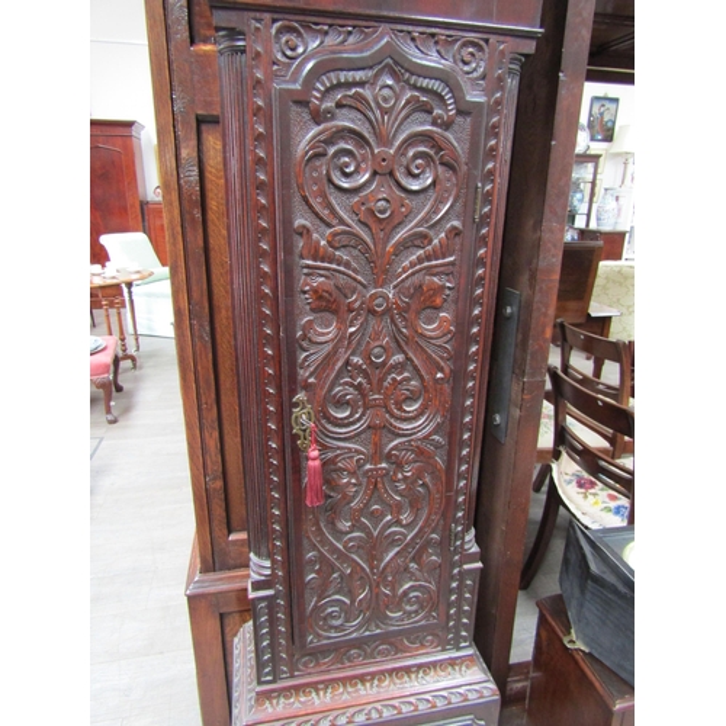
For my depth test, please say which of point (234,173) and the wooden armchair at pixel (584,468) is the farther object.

wooden armchair at pixel (584,468)

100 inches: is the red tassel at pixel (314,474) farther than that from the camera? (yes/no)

No.

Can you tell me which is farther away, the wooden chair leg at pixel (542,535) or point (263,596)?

wooden chair leg at pixel (542,535)

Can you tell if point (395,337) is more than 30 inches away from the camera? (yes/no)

Yes.

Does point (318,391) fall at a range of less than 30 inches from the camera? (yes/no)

No.

